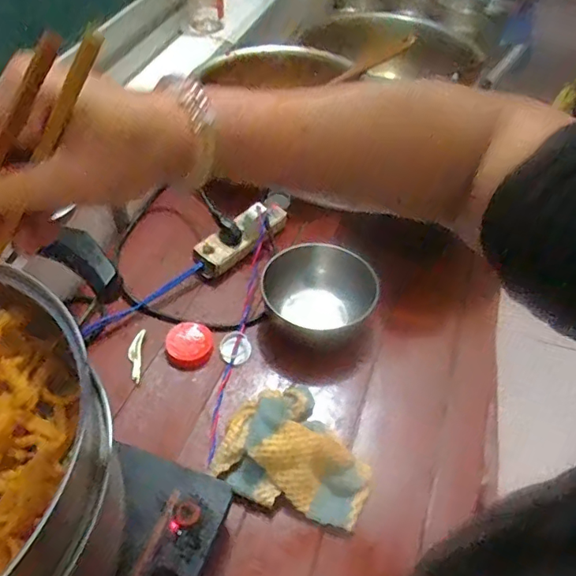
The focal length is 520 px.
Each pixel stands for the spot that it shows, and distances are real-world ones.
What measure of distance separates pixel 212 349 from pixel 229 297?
0.319 ft

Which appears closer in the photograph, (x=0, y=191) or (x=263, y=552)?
(x=0, y=191)

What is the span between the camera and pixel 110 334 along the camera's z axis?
71.0 cm

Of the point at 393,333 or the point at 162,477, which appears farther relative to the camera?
the point at 393,333

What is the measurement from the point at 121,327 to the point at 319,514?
0.367m

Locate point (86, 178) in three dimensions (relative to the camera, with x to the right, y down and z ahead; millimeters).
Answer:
(-95, -51, 242)

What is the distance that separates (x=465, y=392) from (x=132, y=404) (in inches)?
17.58

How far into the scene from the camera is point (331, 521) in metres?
0.549

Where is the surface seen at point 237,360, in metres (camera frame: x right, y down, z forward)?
(-0.070, 0.100, 0.700)

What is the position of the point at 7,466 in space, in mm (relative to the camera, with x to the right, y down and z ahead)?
(-192, 122, 343)

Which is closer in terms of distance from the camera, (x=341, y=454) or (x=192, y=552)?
(x=192, y=552)

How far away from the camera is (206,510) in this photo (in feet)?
1.706

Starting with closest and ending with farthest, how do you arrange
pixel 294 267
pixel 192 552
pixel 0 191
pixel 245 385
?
pixel 0 191 → pixel 192 552 → pixel 245 385 → pixel 294 267

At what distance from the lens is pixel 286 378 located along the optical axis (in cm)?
69.1

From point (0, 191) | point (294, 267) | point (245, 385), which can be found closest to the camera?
point (0, 191)

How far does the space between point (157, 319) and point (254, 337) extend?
140 millimetres

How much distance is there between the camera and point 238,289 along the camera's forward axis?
0.774m

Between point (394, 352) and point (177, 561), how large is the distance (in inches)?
15.10

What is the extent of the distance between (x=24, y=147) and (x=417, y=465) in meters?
0.592

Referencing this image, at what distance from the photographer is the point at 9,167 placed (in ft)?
0.761

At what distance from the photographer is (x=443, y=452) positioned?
67.2 cm

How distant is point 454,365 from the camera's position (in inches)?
27.91

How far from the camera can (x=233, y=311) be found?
749 mm
